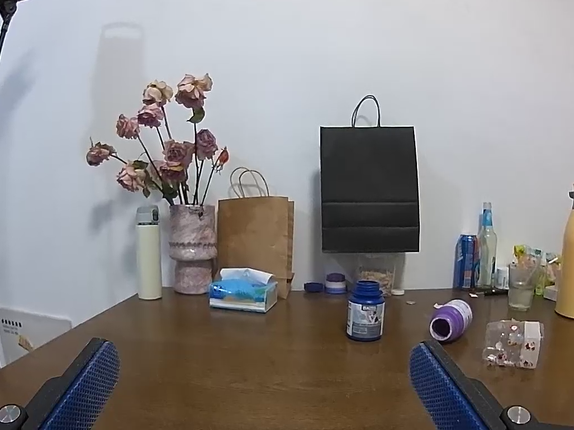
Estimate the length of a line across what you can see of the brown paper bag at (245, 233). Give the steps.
Physical span ≈ 21.3 cm
Opposite edges: (216, 233), (292, 234)
Span in pixels = √((292 − 216)² + (234 − 233)²) = 76 px
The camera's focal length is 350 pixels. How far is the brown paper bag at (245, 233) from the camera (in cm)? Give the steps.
Distance from the camera = focal length × physical span / span in pixels = 350 × 21.3 / 76 = 98.1 cm
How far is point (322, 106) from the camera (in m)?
0.944
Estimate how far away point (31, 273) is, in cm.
106.5
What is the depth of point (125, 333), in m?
0.576
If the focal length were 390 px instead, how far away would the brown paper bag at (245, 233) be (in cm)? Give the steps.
Distance from the camera = focal length × physical span / span in pixels = 390 × 21.3 / 76 = 109.3 cm
